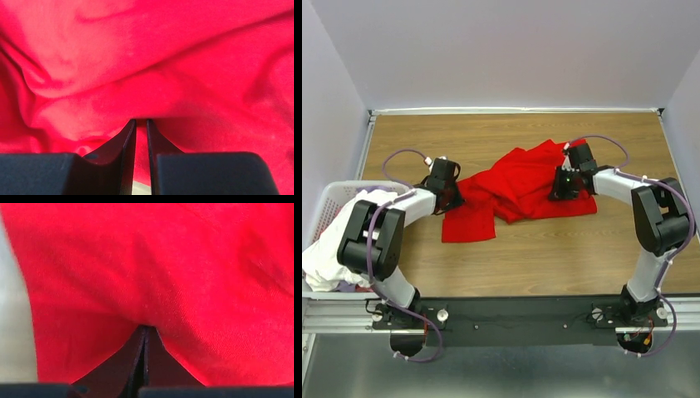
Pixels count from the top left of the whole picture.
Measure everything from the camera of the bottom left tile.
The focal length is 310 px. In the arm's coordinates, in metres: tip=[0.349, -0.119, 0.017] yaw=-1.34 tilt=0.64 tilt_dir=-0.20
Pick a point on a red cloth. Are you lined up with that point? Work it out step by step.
Red cloth: at (219, 259)
Spot straight below the gripper: (142, 329)
Gap right in the picture ≈ 0.033 m
Gap up in the picture ≈ 0.035 m
Picture right, in the arm's axes = (cos(yaw), sin(yaw)) = (cos(-1.34), sin(-1.34)) = (0.229, -0.973)
Picture up, in the arm's axes = (-sin(yaw), cos(yaw)) = (0.973, 0.229)
Move = gap right × picture right + gap up × picture up = 0.033 × (0.229, -0.973) + 0.035 × (0.973, 0.229) = (0.042, -0.024) m
New position = tip + move = (0.349, -0.119) + (0.042, -0.024) = (0.391, -0.143) m
Length of the move = √(0.042² + (-0.024)²) = 0.048 m
Lined up (within 0.02 m)? 0.048 ≥ 0.02, so no
